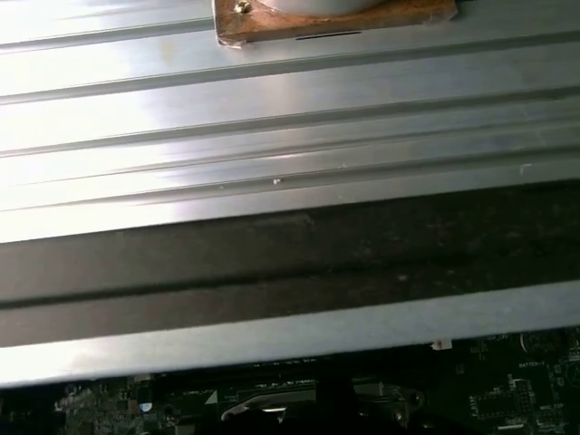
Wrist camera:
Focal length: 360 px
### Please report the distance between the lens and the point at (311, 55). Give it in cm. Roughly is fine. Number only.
24

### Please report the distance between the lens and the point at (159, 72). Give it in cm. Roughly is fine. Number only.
24

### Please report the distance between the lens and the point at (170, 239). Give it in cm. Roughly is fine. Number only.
5

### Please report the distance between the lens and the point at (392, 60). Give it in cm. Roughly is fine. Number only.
24

